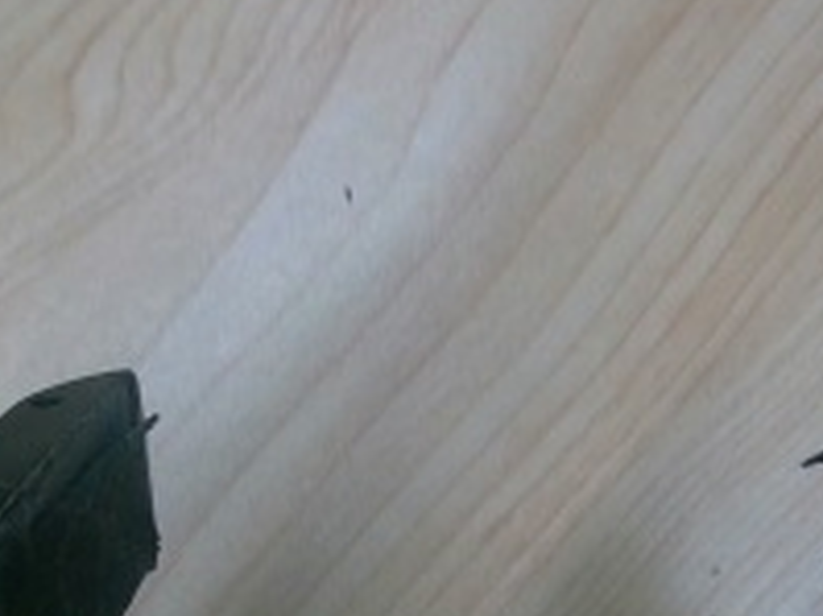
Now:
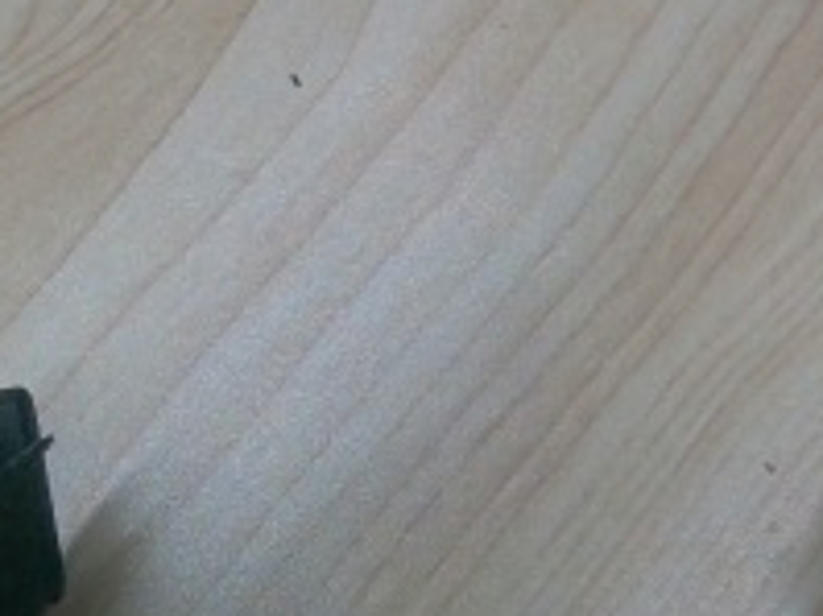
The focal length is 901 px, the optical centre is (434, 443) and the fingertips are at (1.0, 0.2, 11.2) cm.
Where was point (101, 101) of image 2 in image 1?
[179, 201]
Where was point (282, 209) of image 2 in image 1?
[333, 317]
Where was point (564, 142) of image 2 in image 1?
[575, 268]
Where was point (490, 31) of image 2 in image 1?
[519, 156]
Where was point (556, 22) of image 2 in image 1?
[576, 151]
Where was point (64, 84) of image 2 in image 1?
[147, 181]
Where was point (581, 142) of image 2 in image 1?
[589, 269]
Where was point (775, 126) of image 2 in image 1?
[751, 267]
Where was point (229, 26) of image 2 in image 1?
[291, 136]
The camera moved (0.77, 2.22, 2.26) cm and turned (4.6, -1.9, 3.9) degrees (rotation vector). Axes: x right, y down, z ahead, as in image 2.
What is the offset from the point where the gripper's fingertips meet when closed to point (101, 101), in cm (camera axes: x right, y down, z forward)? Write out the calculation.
In image 1: (179, 201)
Lens distortion: small
With the camera's turn undone = (179, 201) rotated by (-4.6, 1.9, -3.9) degrees = (202, 295)
Shift in y = 295 - 101 = 194 px
Pixels from centre = 295 - 443 = -148 px
Depth = (focal length * move down - pixels from centre * move ahead) / shift = (901 * 2.22 - (-148) * 2.26) / 194 = (2000.22 - (-334.48)) / 194 = 2334.7 / 194 = 12.0 cm
Right of the camera = (x - centre x) * depth / focal length = (101 - 434) * 12.0 / 901 = -4.4 cm
Down from the camera = (y - centre y) * depth / focal length = (101 - 443) * 12.0 / 901 = -4.6 cm
From the fingertips = (right, down, depth) - fingertips = (-4.4, -4.6, 12.0) - (1.0, 0.2, 11.2) = (-5.4, -4.8, 0.8) cm
If I closed now, would that point be between the fingertips? no
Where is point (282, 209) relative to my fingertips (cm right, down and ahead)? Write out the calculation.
In image 1: (333, 317)
Lens distortion: small
With the camera's turn undone = (333, 317) rotated by (-4.6, 1.9, -3.9) degrees = (358, 396)
Shift in y = 396 - 209 = 187 px
Pixels from centre = 396 - 443 = -47 px
Depth = (focal length * move down - pixels from centre * move ahead) / shift = (901 * 2.22 - (-47) * 2.26) / 187 = (2000.22 - (-106.22)) / 187 = 2106.44 / 187 = 11.3 cm
Right of the camera = (x - centre x) * depth / focal length = (282 - 434) * 11.3 / 901 = -1.9 cm
Down from the camera = (y - centre y) * depth / focal length = (209 - 443) * 11.3 / 901 = -2.9 cm
From the fingertips = (right, down, depth) - fingertips = (-1.9, -2.9, 11.3) - (1.0, 0.2, 11.2) = (-2.9, -3.1, 0.1) cm
If I closed now, would that point be between the fingertips? no
